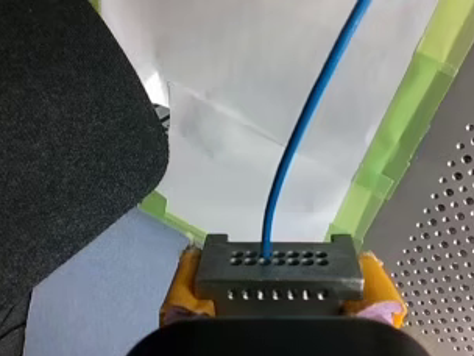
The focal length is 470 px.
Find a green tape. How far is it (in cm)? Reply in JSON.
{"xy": [399, 147], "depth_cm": 46.6}
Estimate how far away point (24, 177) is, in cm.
49.7
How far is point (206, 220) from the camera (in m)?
0.68
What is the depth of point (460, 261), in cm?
49.8
